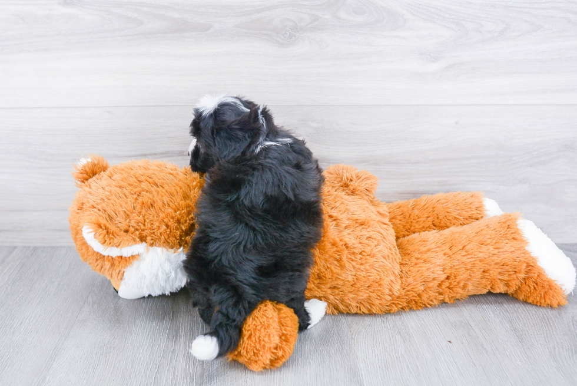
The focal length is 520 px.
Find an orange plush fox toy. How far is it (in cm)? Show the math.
Position in the image: (345, 255)
Edges: (73, 227), (574, 269)
Span in the image = √((574 - 73)² + (269 - 227)²) = 503 px
Real span ≈ 69.6 cm
Depth = focal length × real span / span in the image = 520 × 69.6 / 503 = 72.0 cm
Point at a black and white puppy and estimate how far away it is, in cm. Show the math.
Position in the image: (249, 219)
Edges: (234, 348), (249, 101)
Span in the image = √((249 - 234)² + (348 - 101)²) = 247 px
Real span ≈ 30.4 cm
Depth = focal length × real span / span in the image = 520 × 30.4 / 247 = 64.0 cm
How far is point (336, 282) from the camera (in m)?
0.710
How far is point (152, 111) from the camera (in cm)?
82.9
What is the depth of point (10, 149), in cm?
86.3
